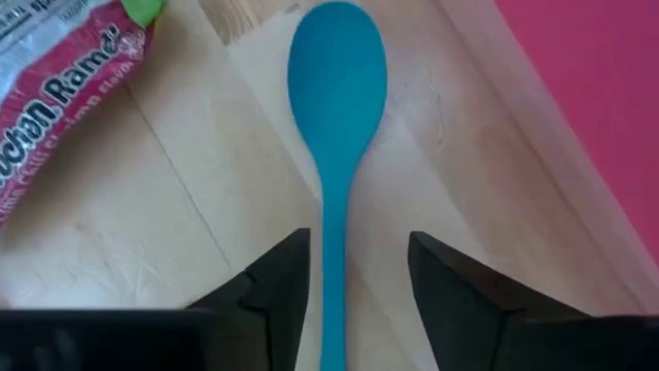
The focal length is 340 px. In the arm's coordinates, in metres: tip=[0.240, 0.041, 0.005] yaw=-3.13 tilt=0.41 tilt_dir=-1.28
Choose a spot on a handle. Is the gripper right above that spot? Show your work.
Handle: at (335, 191)
Where the gripper would land: (364, 237)
Gap right in the picture ≈ -0.011 m
Gap up in the picture ≈ 0.018 m
Picture right, in the arm's axes = (cos(yaw), sin(yaw)) = (cos(-3.13), sin(-3.13)) = (-1.000, -0.012)
Picture up, in the arm's axes = (-sin(yaw), cos(yaw)) = (0.012, -1.000)
Move = gap right × picture right + gap up × picture up = -0.011 × (-1.000, -0.012) + 0.018 × (0.012, -1.000) = (0.011, -0.018) m
New position = tip + move = (0.240, 0.041) + (0.011, -0.018) = (0.251, 0.023) m
Distance to move = √(0.011² + (-0.018)²) = 0.021 m
Lined up (within 0.02 m)? 0.021 ≥ 0.02, so no
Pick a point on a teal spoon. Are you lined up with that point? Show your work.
Teal spoon: at (337, 63)
Where the gripper would land: (364, 237)
Gap right in the picture ≈ -0.010 m
Gap up in the picture ≈ 0.066 m
Picture right, in the arm's axes = (cos(yaw), sin(yaw)) = (cos(-3.13), sin(-3.13)) = (-1.000, -0.012)
Picture up, in the arm's axes = (-sin(yaw), cos(yaw)) = (0.012, -1.000)
Move = gap right × picture right + gap up × picture up = -0.010 × (-1.000, -0.012) + 0.066 × (0.012, -1.000) = (0.011, -0.066) m
New position = tip + move = (0.240, 0.041) + (0.011, -0.066) = (0.251, -0.025) m
Distance to move = √(0.011² + (-0.066)²) = 0.067 m
Lined up (within 0.02 m)? 0.067 ≥ 0.02, so no
